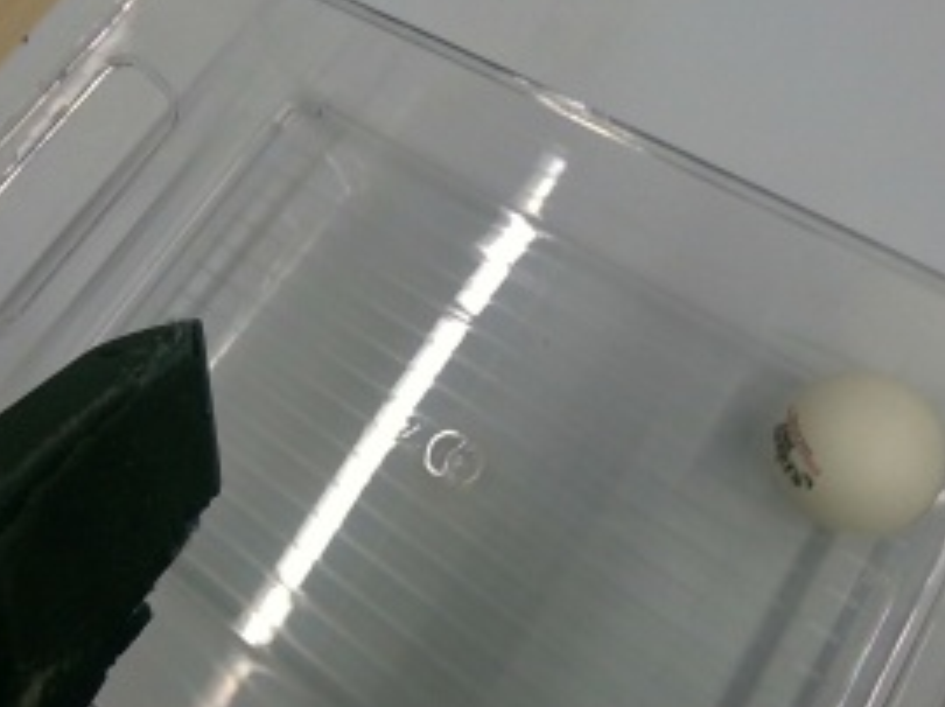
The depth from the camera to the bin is 10.0 in.
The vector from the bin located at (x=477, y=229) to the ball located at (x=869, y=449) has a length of 5.4 in.
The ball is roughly 1.5 in across.
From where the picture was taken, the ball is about 6.9 in away.
